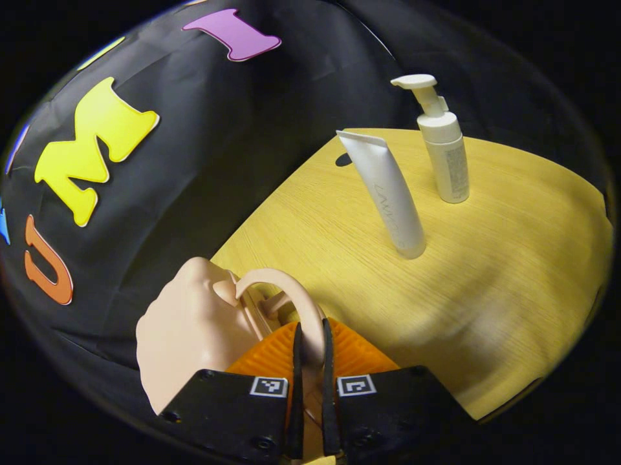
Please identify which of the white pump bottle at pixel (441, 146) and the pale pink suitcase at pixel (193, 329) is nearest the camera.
the pale pink suitcase
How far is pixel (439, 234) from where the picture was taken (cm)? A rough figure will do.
20 cm
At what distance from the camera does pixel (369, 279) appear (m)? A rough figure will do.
0.22 m
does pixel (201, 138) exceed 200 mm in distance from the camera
yes
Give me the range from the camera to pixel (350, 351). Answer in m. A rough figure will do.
0.09 m
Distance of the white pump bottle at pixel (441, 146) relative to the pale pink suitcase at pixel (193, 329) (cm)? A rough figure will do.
27 cm
